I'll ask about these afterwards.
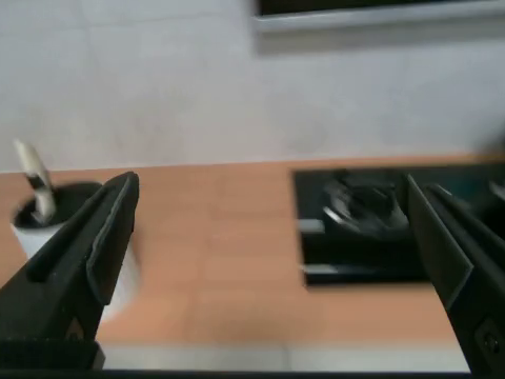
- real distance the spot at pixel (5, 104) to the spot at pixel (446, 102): 47 inches.
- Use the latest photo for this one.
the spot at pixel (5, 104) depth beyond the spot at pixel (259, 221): 7 inches.
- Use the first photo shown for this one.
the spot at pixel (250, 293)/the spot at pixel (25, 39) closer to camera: The spot at pixel (250, 293).
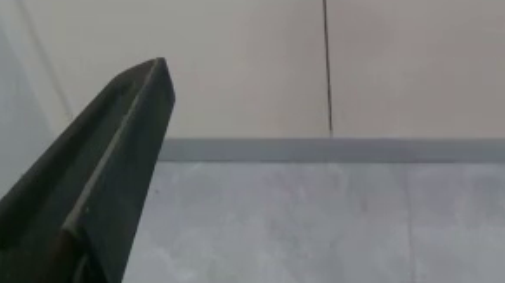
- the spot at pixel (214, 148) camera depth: 40 inches.
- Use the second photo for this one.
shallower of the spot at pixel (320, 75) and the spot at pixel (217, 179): The spot at pixel (320, 75).
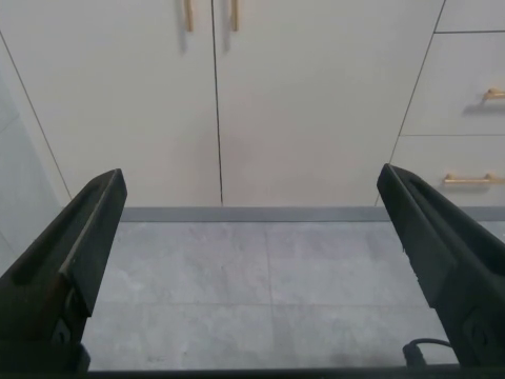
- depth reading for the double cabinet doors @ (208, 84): 27 inches.
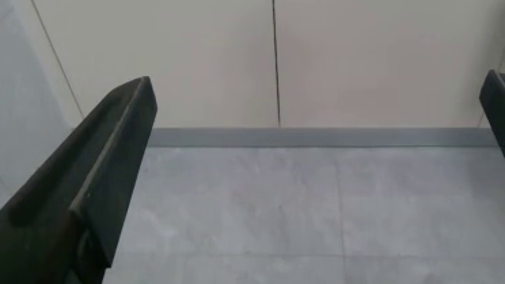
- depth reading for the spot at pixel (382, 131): 37 inches.
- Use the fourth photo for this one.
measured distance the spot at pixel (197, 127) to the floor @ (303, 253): 13 inches.
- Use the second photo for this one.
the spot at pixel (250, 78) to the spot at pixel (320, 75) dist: 4 inches.
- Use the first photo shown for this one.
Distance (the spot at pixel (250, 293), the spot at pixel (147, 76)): 24 inches.
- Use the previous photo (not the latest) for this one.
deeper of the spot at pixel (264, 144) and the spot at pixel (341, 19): The spot at pixel (264, 144).
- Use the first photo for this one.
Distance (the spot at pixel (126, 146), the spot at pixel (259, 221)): 19 inches.
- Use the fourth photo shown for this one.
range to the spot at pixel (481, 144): 38 inches.
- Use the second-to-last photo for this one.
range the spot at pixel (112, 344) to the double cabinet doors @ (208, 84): 24 inches.
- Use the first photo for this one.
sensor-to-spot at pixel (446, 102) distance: 36 inches.
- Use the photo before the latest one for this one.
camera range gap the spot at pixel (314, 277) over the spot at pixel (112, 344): 7 inches.
